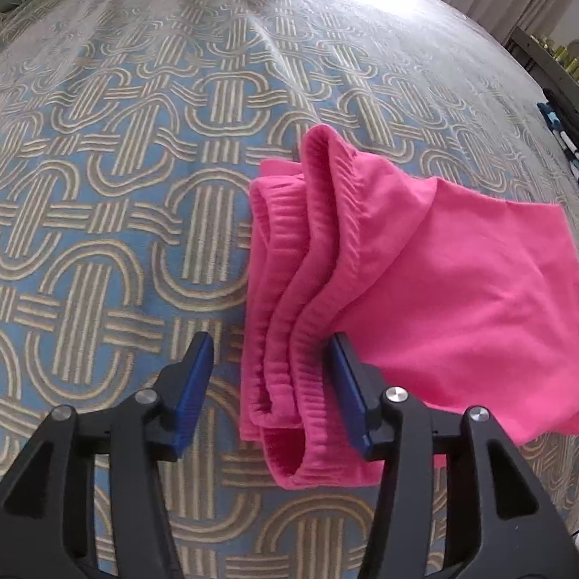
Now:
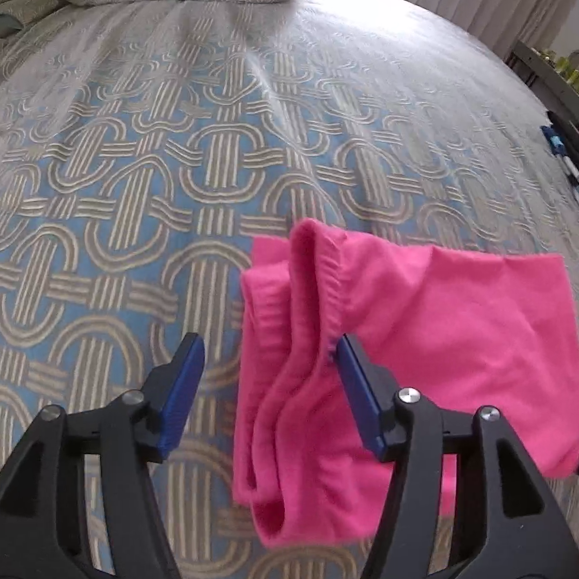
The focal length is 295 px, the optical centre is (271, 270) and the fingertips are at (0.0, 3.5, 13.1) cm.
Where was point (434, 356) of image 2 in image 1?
[446, 278]
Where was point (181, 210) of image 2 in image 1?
[186, 143]
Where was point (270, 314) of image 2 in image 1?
[284, 212]
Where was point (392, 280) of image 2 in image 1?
[404, 196]
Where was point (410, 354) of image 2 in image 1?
[424, 271]
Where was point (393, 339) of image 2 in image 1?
[407, 255]
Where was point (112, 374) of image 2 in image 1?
[108, 297]
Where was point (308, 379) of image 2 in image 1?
[329, 281]
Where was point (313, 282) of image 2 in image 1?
[329, 182]
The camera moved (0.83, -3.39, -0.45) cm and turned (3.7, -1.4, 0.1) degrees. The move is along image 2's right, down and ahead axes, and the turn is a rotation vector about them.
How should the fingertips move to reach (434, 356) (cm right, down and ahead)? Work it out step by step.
Same point in image 1: (446, 278)
Lens distortion: too large to triangulate
Estimated depth ~ 14.2 cm
Right of the camera ~ 9.1 cm
Down from the camera ~ 4.8 cm
From the fingertips = (right, down, depth) - fingertips = (9.1, 4.8, 14.2) - (0.0, 3.5, 13.1) = (9.1, 1.3, 1.1) cm
Would the fingertips close on that exact spot? no
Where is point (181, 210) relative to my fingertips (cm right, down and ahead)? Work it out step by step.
Same point in image 1: (186, 143)
Lens distortion: too large to triangulate
Estimated depth ~ 18.7 cm
Right of the camera ~ -6.0 cm
Down from the camera ~ -4.0 cm
From the fingertips = (right, down, depth) - fingertips = (-6.0, -4.0, 18.7) - (0.0, 3.5, 13.1) = (-6.0, -7.5, 5.6) cm
Would the fingertips close on that exact spot? no
